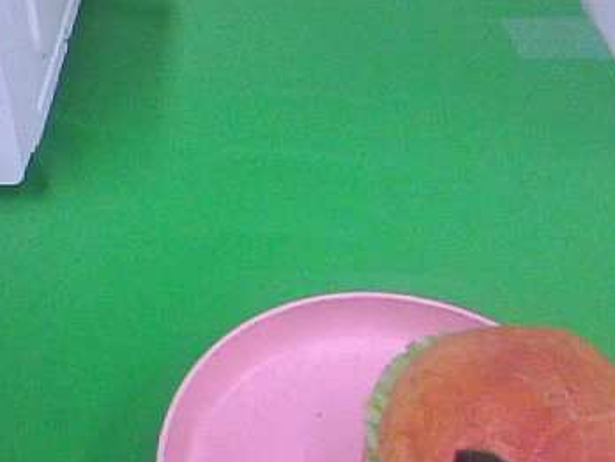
The distance from the camera to the spot at (366, 314) is 47.0 cm.
The camera sees the spot at (607, 156) at a depth of 59.8 cm.
The camera depth at the spot at (552, 124) is 61.8 cm.
Out of the spot at (506, 18) and the spot at (419, 262), the one further from the camera is the spot at (506, 18).
The spot at (145, 16) sits 68.2 cm from the camera.
